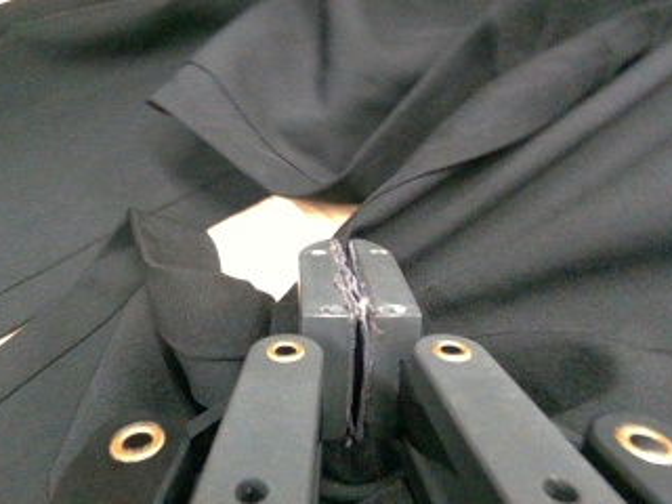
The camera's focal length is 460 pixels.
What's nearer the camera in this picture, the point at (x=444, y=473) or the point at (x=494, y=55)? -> the point at (x=444, y=473)
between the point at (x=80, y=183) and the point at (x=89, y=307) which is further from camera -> the point at (x=80, y=183)
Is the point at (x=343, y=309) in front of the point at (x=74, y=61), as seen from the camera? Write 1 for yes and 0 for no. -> 1
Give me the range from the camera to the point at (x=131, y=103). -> approximately 9.1 inches
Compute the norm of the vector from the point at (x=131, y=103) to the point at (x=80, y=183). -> approximately 2.2 inches
